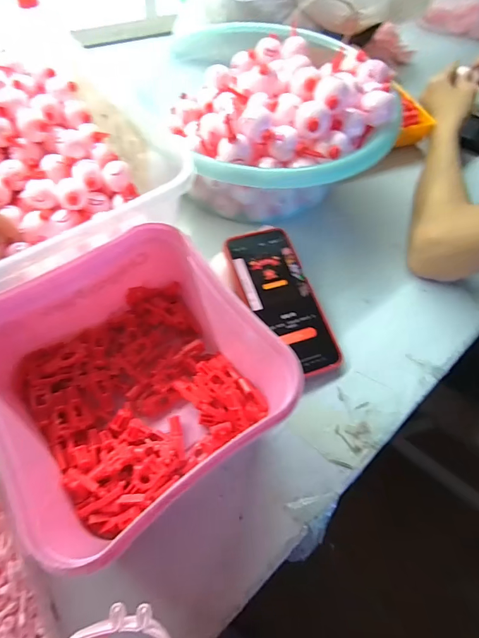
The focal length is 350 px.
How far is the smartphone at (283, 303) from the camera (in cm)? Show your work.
Edge pixels: (247, 233), (313, 376)
Real size across the view ≈ 16.4 cm
Size in pixels = √((313 − 247)² + (376 − 233)²) = 157 px
Distance = focal length × real size / size in pixels = 350 × 16.4 / 157 = 36.6 cm
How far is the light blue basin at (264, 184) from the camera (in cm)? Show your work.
Edge pixels: (172, 38), (395, 140)
Real size across the view ≈ 31.5 cm
Size in pixels = √((395 − 172)² + (140 − 38)²) = 245 px
Distance = focal length × real size / size in pixels = 350 × 31.5 / 245 = 45.0 cm
